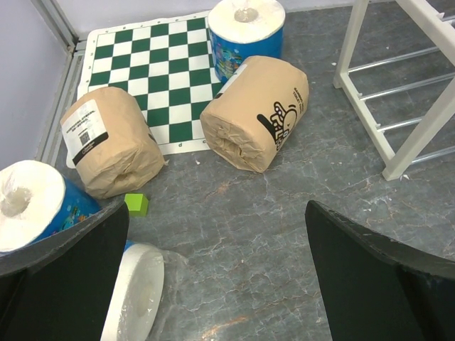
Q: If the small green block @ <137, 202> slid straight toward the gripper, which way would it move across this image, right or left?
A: right
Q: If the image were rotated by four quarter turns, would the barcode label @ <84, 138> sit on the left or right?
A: left
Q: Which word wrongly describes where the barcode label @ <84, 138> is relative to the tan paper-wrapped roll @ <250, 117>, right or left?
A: right
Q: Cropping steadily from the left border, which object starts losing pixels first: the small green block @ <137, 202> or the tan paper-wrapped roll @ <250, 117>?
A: the small green block
